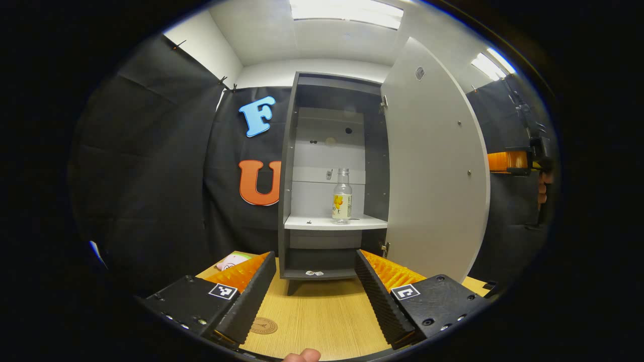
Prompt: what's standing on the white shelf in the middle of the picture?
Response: it's a clear bottle with a yellow design on it.

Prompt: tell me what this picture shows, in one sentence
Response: a two-jawed gripper faces an open grey cabinet with a clear bottle on its shelf, next to a blue f and an orange u on black cloth.

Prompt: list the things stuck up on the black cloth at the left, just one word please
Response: letters

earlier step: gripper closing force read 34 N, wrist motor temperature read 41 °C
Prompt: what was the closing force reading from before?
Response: 34 N

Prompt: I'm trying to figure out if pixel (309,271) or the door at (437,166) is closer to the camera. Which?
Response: The door at (437,166), it seems.

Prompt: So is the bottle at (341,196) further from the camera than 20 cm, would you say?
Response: Yes.

